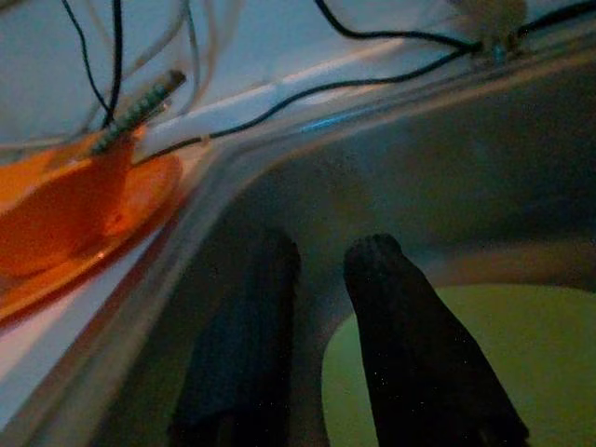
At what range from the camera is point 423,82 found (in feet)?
1.04

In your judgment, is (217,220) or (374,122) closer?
(217,220)

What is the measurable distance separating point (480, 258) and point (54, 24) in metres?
0.47

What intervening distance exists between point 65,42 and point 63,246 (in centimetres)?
25.8

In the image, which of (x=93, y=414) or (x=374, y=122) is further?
(x=374, y=122)

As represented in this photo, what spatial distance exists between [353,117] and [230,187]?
0.12 metres

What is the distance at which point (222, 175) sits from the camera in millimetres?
298

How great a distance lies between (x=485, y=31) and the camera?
0.897 feet

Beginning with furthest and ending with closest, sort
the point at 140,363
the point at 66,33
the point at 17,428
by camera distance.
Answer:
the point at 66,33
the point at 140,363
the point at 17,428

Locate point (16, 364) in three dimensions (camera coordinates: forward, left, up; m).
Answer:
(0.172, 0.131, -0.067)

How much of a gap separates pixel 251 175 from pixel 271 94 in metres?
0.14

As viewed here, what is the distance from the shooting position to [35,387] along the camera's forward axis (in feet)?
0.48

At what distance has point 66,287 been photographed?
0.22 m

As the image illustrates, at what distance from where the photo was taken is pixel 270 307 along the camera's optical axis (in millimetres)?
70

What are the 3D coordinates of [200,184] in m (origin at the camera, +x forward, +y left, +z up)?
(0.293, 0.077, 0.027)

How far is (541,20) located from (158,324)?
37.4cm

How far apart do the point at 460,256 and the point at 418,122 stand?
12.6 cm

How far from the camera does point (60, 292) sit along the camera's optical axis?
218mm

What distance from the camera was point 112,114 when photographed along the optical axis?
1.139 ft

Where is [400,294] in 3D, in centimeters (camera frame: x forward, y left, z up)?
(7.2, -2.0, -1.5)

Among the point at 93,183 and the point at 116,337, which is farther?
the point at 93,183

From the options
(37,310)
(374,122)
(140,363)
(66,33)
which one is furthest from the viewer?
(66,33)

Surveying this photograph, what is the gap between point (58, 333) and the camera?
0.18 m
